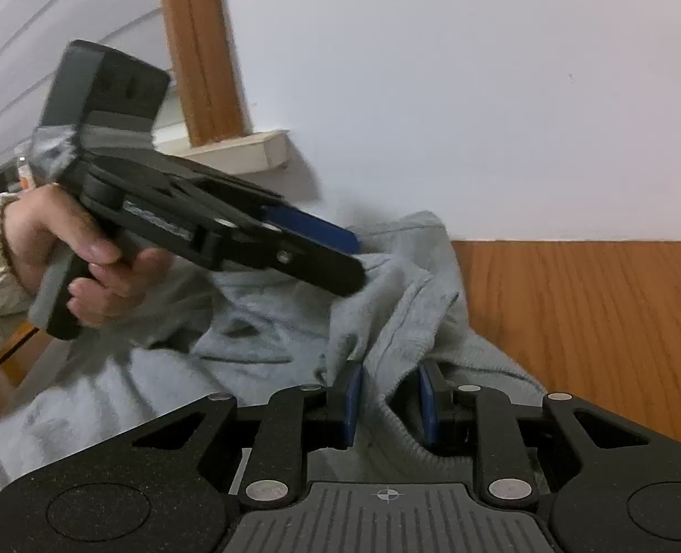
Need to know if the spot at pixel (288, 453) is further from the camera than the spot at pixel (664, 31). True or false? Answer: false
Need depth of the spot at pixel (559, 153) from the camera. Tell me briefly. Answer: Close to 25.9 cm.
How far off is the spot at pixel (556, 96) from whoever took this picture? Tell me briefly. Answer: It's 23.8 cm away.
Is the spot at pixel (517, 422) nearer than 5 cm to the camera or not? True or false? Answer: false
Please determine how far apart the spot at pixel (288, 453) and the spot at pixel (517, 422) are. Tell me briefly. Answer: Roughly 4.7 cm.
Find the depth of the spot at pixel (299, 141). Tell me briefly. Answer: It's 32.6 cm away.
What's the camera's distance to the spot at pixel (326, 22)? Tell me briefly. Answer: 26.4 cm, roughly.
